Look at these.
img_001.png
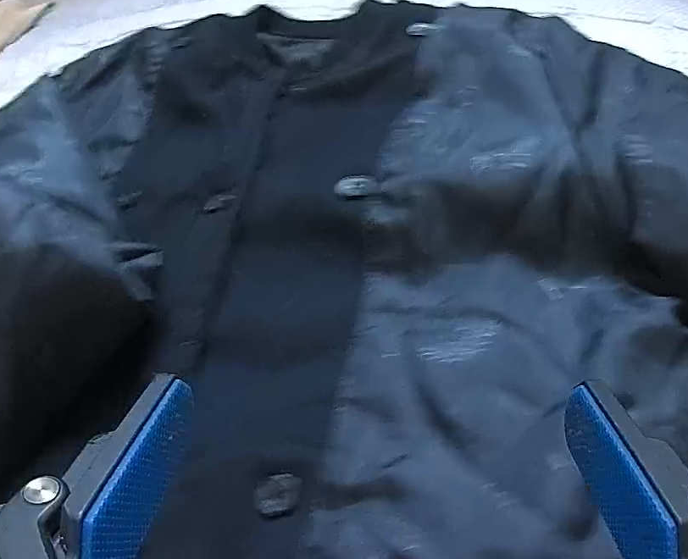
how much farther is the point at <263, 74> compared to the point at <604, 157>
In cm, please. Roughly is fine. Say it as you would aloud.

Thirteen centimetres.

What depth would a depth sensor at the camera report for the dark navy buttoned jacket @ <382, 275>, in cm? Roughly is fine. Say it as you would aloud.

Twenty-three centimetres.

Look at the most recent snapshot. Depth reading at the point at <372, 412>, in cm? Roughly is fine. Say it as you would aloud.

Nineteen centimetres.

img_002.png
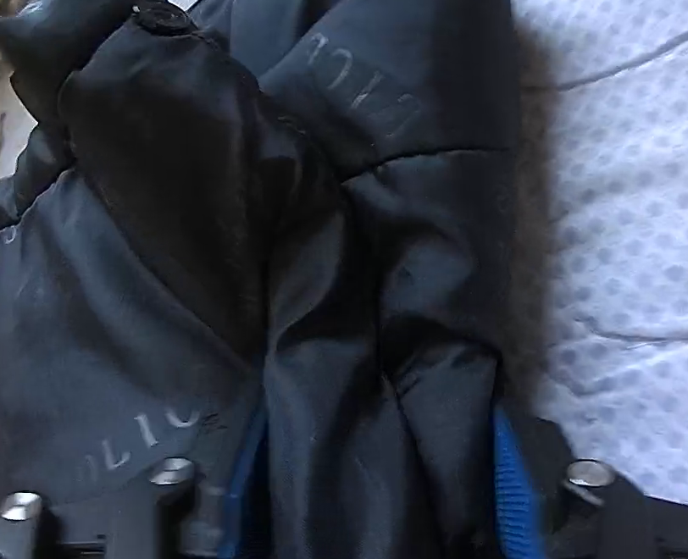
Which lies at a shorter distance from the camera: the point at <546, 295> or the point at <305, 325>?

The point at <305, 325>.

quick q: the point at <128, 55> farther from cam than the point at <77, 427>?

No.

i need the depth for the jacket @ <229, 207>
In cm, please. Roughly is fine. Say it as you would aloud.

Twelve centimetres.

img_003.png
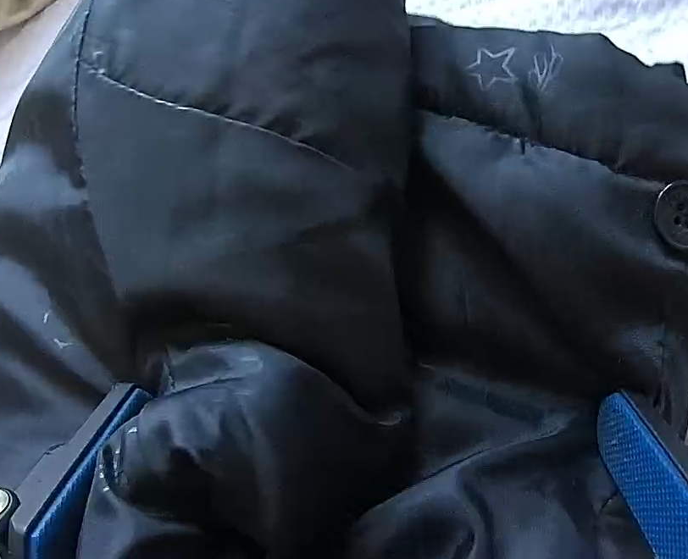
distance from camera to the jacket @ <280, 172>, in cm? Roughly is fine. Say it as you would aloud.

Ten centimetres.

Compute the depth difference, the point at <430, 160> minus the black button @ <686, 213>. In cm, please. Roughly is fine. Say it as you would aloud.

Two centimetres.

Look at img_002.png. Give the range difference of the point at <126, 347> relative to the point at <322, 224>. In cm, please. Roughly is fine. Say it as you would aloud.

Two centimetres.

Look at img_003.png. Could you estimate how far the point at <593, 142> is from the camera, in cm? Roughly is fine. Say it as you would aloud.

Ten centimetres.

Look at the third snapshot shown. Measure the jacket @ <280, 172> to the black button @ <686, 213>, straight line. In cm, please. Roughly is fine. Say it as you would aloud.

Nine centimetres.

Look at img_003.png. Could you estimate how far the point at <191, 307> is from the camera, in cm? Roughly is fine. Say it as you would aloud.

Ten centimetres.

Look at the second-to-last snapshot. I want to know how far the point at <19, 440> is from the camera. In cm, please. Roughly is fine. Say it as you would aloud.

Sixteen centimetres.

